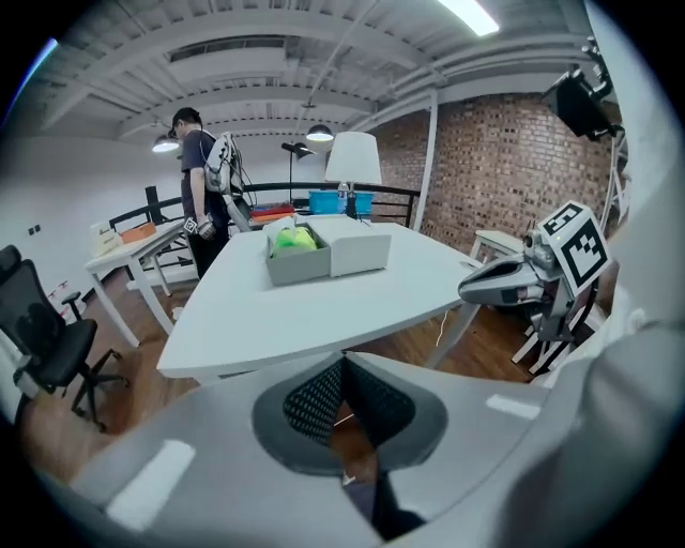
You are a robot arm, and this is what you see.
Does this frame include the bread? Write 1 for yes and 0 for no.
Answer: 0
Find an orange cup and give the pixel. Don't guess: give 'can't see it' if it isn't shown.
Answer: can't see it
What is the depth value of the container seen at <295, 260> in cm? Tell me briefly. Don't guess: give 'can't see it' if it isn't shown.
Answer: From the lens, the container seen at <295, 260> is about 28.5 centimetres away.
